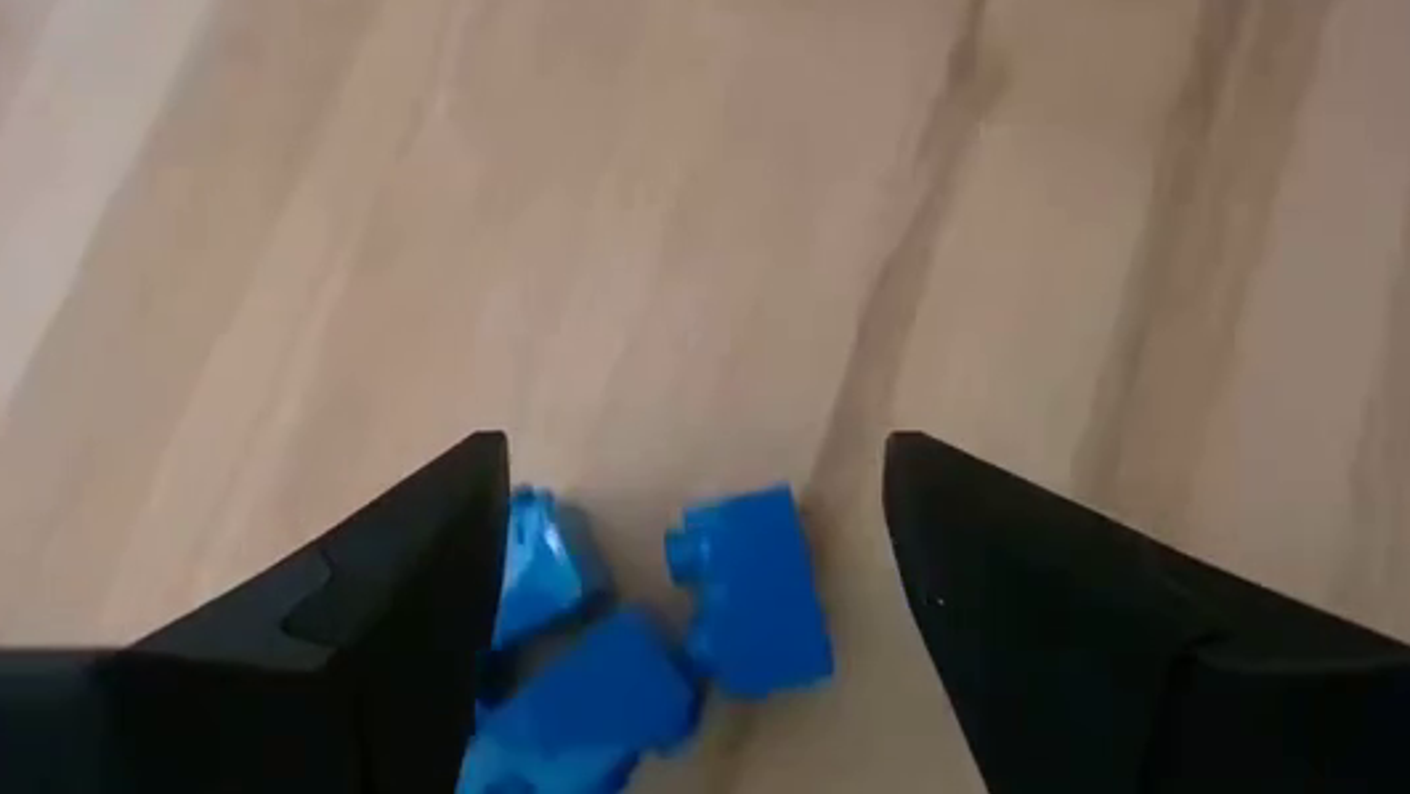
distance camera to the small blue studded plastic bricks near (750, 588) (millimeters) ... 151
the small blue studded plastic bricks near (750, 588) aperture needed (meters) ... 0.022
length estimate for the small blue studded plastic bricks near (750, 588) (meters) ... 0.034
